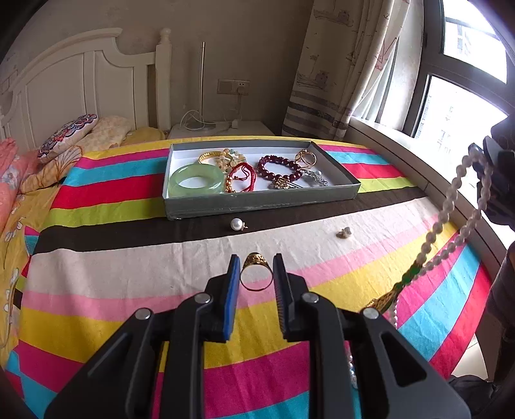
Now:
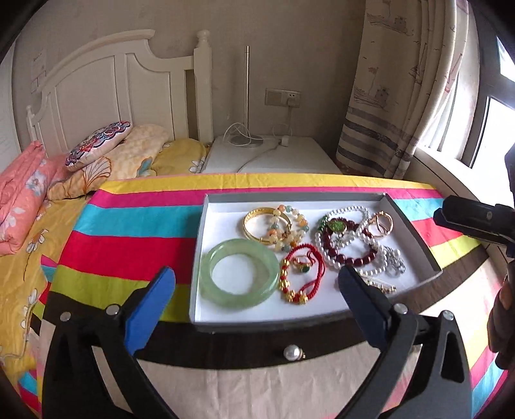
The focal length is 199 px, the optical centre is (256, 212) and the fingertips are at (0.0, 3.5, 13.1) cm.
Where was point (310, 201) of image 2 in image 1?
[249, 147]
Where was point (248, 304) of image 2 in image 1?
[203, 194]
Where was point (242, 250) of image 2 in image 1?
[198, 174]
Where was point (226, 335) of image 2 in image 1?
[187, 219]
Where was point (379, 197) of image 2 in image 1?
[306, 144]
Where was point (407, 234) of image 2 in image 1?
[329, 164]
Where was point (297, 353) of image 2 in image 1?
[241, 224]
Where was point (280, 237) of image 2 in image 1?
[225, 165]
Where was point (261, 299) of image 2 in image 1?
[212, 191]
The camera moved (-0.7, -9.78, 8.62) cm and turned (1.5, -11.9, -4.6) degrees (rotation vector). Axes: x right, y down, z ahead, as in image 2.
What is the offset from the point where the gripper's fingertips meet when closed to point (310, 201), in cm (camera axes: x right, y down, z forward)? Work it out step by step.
Same point in image 1: (249, 147)
Lens distortion: too large to triangulate
Depth by eye ≈ 27.6 cm
Right of the camera ≈ 7.7 cm
Down from the camera ≈ -1.5 cm
From the fingertips = (right, down, depth) − fingertips = (7.7, -1.5, 27.6) − (0.0, 3.5, 13.1) = (7.7, -5.0, 14.5) cm
Between the fingers? no
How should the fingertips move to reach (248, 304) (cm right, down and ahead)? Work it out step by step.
Same point in image 1: (203, 194)
Lens distortion: too large to triangulate
Depth by eye ≈ 16.0 cm
Right of the camera ≈ -0.7 cm
Down from the camera ≈ 8.0 cm
From the fingertips = (right, down, depth) − fingertips = (-0.7, 8.0, 16.0) − (0.0, 3.5, 13.1) = (-0.7, 4.5, 2.9) cm
Between the fingers? no
